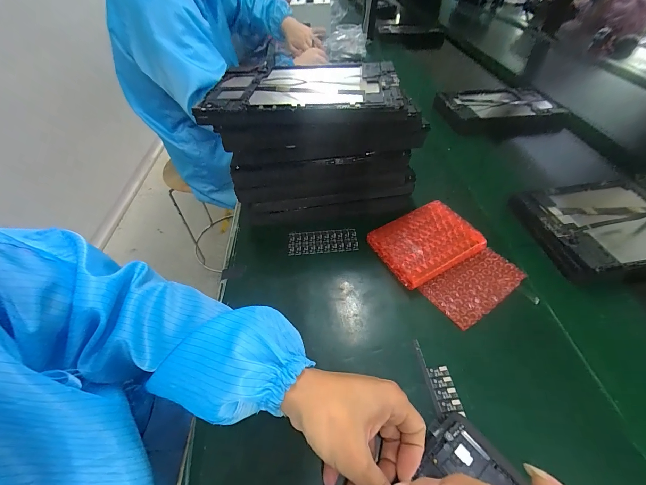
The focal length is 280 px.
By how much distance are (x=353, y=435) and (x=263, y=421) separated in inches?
4.25

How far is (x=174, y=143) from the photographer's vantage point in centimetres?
78.7

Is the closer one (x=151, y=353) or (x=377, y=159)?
(x=151, y=353)

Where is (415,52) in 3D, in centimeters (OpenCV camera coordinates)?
(37.9, -77.3, 113.3)

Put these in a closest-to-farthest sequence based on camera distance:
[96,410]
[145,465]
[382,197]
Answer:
[96,410]
[145,465]
[382,197]

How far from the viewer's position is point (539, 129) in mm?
616

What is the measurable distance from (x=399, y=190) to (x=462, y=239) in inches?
4.45

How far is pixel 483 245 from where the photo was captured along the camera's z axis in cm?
36.3

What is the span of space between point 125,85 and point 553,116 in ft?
3.282

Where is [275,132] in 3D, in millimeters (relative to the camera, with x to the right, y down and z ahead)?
(-55, -128, 322)

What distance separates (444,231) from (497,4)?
1923 mm

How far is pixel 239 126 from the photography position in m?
0.316

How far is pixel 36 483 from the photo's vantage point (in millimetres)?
185

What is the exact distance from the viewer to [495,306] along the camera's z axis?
1.034 feet

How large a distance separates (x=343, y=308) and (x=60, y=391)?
0.245 m

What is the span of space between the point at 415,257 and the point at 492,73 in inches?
50.39

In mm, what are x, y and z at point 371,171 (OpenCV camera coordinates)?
(67, -97, 381)

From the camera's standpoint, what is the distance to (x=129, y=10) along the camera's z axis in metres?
0.535

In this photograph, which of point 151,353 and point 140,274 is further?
point 140,274

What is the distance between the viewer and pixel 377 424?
206 mm

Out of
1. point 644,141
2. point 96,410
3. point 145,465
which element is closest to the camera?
point 96,410

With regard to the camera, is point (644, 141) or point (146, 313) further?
point (644, 141)

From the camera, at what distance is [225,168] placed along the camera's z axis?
81.8cm
